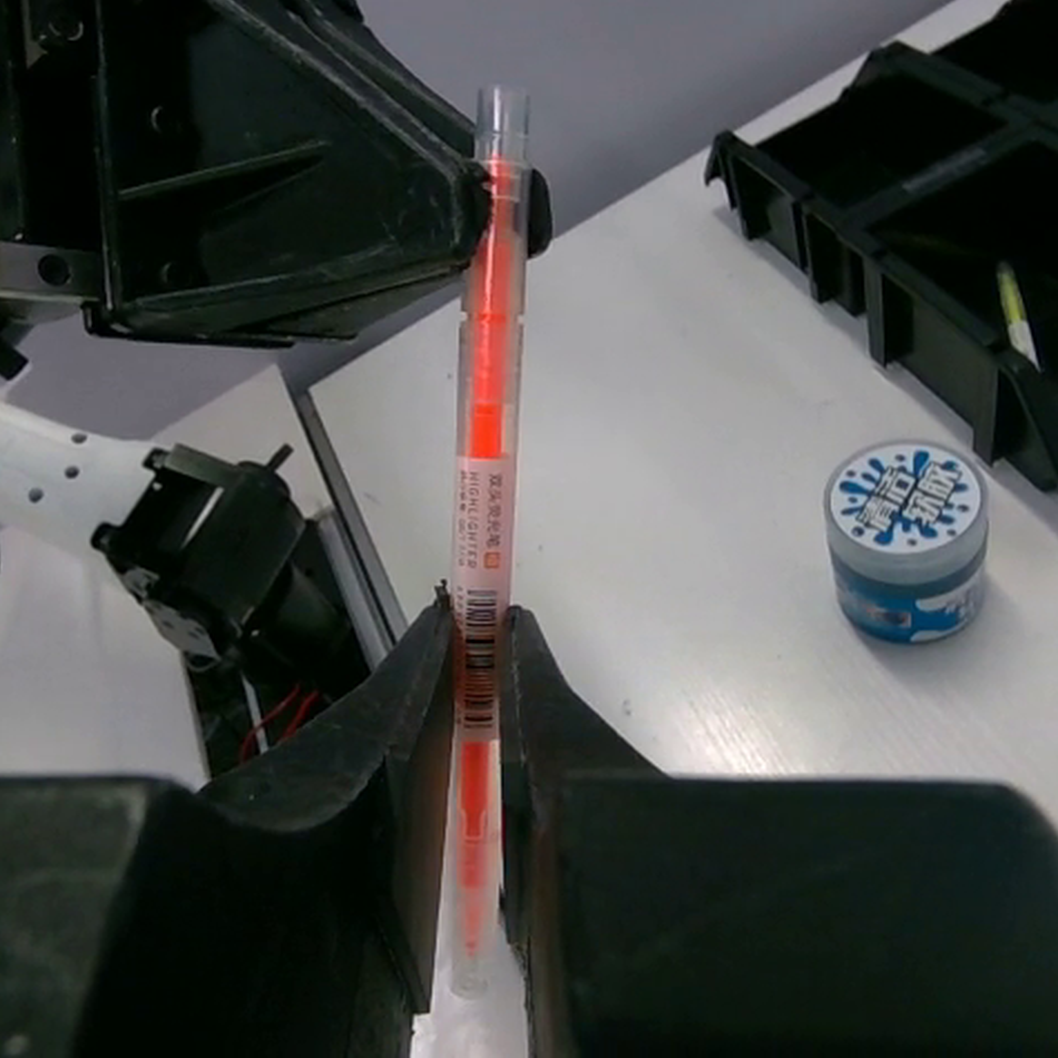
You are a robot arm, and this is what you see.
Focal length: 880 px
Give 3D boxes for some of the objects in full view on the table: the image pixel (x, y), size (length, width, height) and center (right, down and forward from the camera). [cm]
blue jar: [907, 522]; [6.4, 6.0, 7.0]; [16.7, 1.1, 38.9] cm

